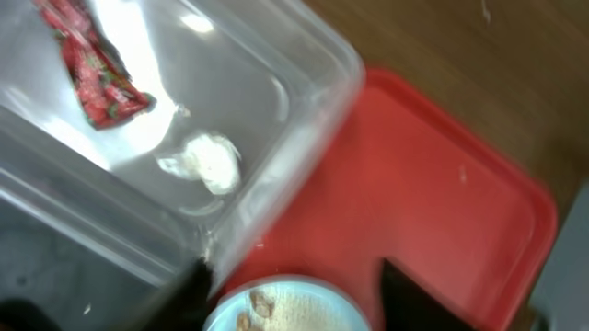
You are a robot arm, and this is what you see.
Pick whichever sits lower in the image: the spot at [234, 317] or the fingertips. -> the spot at [234, 317]
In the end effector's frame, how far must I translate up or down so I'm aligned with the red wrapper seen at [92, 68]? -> up 3.7 centimeters
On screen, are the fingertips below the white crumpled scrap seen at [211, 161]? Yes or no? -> yes
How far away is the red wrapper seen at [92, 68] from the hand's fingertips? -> ~25.1 centimeters
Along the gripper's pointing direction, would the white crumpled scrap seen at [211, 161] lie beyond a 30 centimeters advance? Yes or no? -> no
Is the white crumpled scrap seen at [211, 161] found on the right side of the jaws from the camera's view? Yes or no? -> no
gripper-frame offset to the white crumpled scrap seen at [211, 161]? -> left 6.8 centimeters; down 3.2 centimeters; forward 15.0 centimeters
